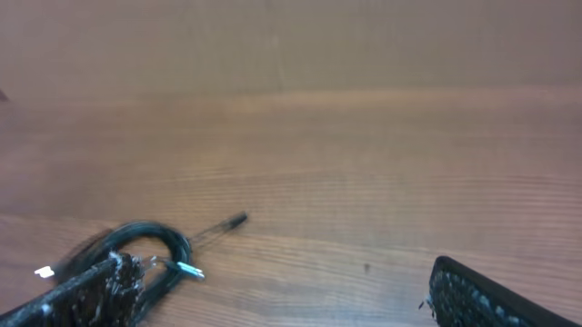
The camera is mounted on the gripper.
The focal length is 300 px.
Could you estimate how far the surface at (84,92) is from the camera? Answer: 30.5 inches
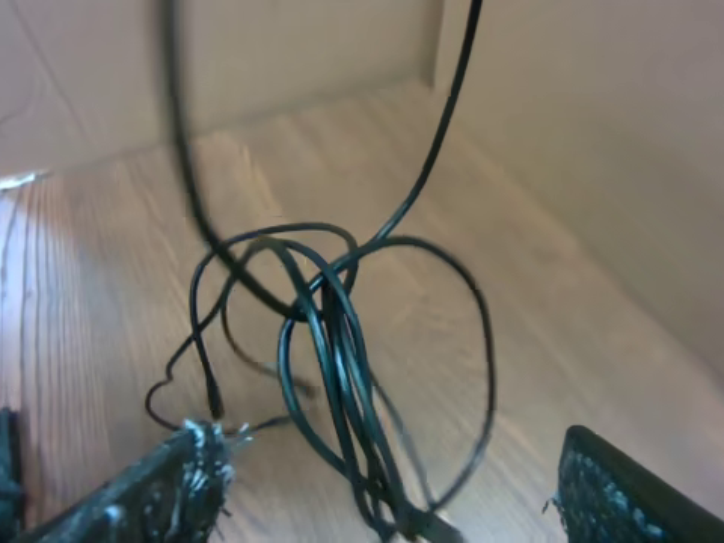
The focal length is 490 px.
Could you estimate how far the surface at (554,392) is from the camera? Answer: 22.3 inches
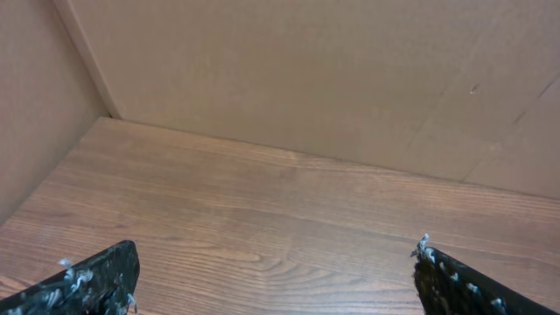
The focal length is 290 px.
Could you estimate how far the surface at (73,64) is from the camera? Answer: 24.5 inches
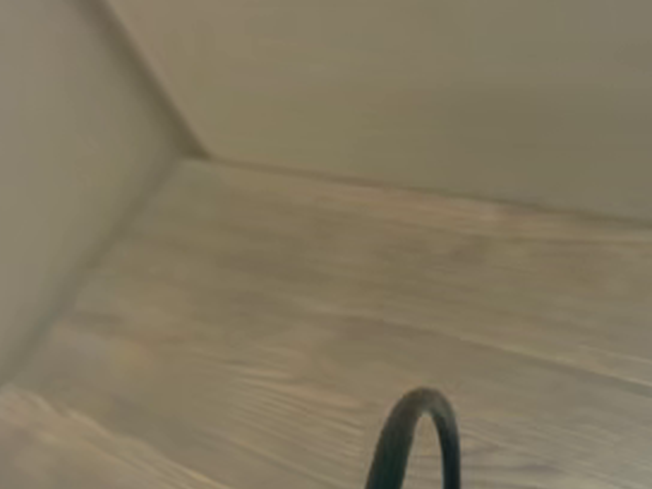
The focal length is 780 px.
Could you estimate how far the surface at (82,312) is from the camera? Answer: 38.9 inches
